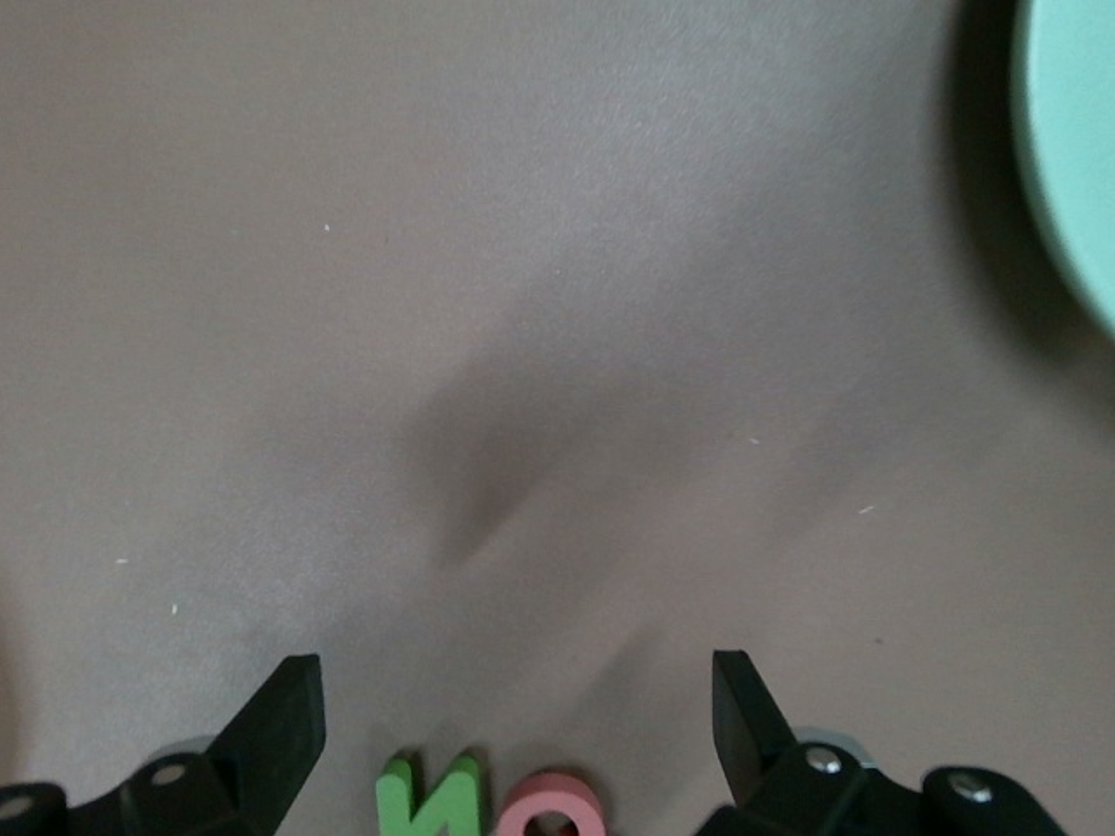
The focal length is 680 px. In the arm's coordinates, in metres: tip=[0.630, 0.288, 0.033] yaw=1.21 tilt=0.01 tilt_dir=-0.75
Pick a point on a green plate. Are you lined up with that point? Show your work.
Green plate: at (1063, 94)
Going straight down, the gripper lands at: (524, 607)
Error right in the picture ≈ 0.145 m
Error up in the picture ≈ 0.141 m
Picture right, in the arm's axes = (cos(yaw), sin(yaw)) = (cos(1.21), sin(1.21)) = (0.353, 0.936)
Picture up, in the arm's axes = (-sin(yaw), cos(yaw)) = (-0.936, 0.353)
Move = error right × picture right + error up × picture up = 0.145 × (0.353, 0.936) + 0.141 × (-0.936, 0.353) = (-0.081, 0.185) m
Goal = tip + move = (0.630, 0.288) + (-0.081, 0.185) = (0.549, 0.473) m
Distance to move = √((-0.081)² + 0.185²) = 0.202 m
Lined up (within 0.02 m)? 0.202 ≥ 0.02, so no
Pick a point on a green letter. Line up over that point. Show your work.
Green letter: at (450, 809)
Going straight down, the gripper lands at: (524, 607)
Error right in the picture ≈ -0.023 m
Error up in the picture ≈ -0.062 m
Picture right, in the arm's axes = (cos(yaw), sin(yaw)) = (cos(1.21), sin(1.21)) = (0.353, 0.936)
Picture up, in the arm's axes = (-sin(yaw), cos(yaw)) = (-0.936, 0.353)
Move = error right × picture right + error up × picture up = -0.023 × (0.353, 0.936) + (-0.062) × (-0.936, 0.353) = (0.050, -0.043) m
Goal = tip + move = (0.630, 0.288) + (0.050, -0.043) = (0.680, 0.245) m
Distance to move = √(0.050² + (-0.043)²) = 0.066 m
Lined up before the move (within 0.02 m)? 0.066 ≥ 0.02, so no
